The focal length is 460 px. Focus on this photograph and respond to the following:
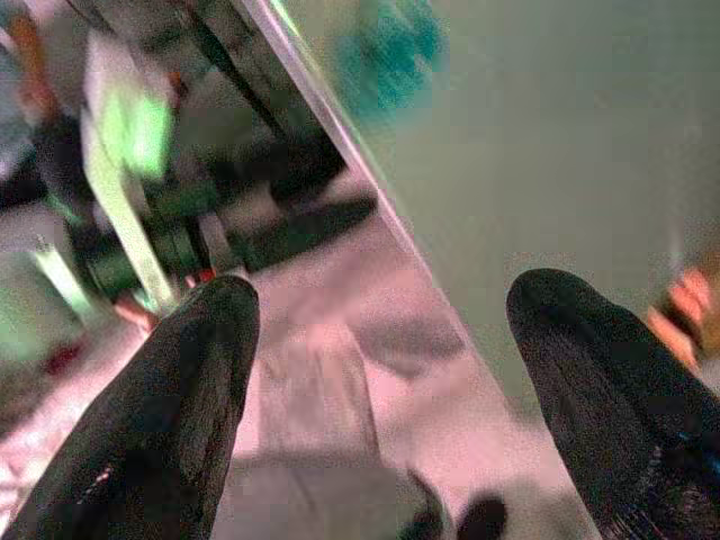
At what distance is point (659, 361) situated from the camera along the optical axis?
67mm

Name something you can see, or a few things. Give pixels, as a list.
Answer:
- flat green panel (540, 135)
- floor (339, 336)

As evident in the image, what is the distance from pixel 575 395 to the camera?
75mm

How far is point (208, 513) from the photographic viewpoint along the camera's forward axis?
7.3 cm

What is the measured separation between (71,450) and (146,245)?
14.1 centimetres

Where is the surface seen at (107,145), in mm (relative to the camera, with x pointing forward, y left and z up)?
(165, 91, 43)

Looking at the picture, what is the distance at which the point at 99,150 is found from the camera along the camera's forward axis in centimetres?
16.5

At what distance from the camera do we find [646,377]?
64mm

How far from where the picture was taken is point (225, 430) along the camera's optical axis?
7.8 centimetres

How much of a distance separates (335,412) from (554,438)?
910 mm

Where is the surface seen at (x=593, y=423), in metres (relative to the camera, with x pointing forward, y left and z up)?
(0.071, -0.037, -0.025)

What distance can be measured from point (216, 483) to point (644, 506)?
6.4cm

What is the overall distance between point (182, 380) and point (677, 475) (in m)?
0.066

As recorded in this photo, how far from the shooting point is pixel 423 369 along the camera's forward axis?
0.925m

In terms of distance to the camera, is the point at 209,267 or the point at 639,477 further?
the point at 209,267

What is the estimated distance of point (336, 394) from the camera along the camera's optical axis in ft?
3.201

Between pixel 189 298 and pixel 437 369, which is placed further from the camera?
pixel 437 369

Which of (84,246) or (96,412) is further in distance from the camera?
(84,246)
